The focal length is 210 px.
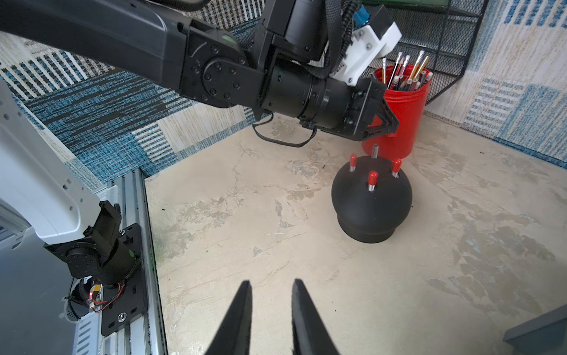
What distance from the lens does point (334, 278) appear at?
34.6 centimetres

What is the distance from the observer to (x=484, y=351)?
0.888 ft

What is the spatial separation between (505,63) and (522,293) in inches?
15.51

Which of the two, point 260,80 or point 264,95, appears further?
point 264,95

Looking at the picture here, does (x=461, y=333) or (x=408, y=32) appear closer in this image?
(x=461, y=333)

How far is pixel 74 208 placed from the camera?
270 mm

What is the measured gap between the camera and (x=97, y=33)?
0.154 meters

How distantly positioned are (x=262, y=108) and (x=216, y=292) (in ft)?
0.953

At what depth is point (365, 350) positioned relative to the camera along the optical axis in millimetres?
284

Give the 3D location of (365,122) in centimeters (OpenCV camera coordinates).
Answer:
(9.6, -6.0, 25.5)

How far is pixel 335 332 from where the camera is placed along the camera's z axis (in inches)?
11.80

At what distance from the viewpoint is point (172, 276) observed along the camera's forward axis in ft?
1.260

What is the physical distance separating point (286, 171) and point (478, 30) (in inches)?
18.52

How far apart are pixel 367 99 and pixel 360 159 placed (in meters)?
0.113

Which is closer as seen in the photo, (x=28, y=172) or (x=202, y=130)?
(x=28, y=172)

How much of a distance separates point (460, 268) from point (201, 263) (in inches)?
16.43

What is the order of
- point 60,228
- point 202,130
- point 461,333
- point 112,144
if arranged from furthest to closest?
point 202,130 → point 112,144 → point 461,333 → point 60,228

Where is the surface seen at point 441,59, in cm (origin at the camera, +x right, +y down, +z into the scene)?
(36.8, -25.7, 51.4)

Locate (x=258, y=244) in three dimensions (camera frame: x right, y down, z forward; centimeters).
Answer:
(-4.8, 11.6, 40.2)

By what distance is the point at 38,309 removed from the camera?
0.375 metres

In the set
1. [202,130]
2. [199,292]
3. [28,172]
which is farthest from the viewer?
[202,130]

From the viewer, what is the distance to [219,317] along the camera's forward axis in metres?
0.329

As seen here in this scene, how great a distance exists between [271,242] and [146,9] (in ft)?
1.138
